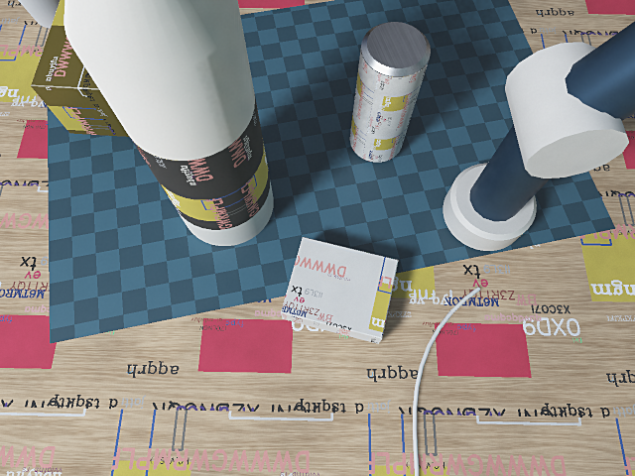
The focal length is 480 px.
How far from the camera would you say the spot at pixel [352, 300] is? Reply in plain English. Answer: As far as I can tell, the spot at pixel [352, 300] is 0.401 metres from the camera.
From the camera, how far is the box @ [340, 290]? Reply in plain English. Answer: As far as I can tell, the box @ [340, 290] is 0.404 metres from the camera.
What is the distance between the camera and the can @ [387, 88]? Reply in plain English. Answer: In camera coordinates, the can @ [387, 88] has a depth of 0.372 metres.
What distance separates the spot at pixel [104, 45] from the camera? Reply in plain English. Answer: Seen from the camera, the spot at pixel [104, 45] lies at a depth of 0.222 metres.
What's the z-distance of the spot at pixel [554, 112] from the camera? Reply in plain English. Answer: The spot at pixel [554, 112] is at a depth of 0.285 metres.
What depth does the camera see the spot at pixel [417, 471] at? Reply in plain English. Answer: The camera sees the spot at pixel [417, 471] at a depth of 0.377 metres.
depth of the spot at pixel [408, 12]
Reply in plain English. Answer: From the viewpoint of this photo, the spot at pixel [408, 12] is 0.552 metres away.
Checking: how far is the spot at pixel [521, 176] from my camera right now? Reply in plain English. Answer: The camera depth at the spot at pixel [521, 176] is 0.348 metres.
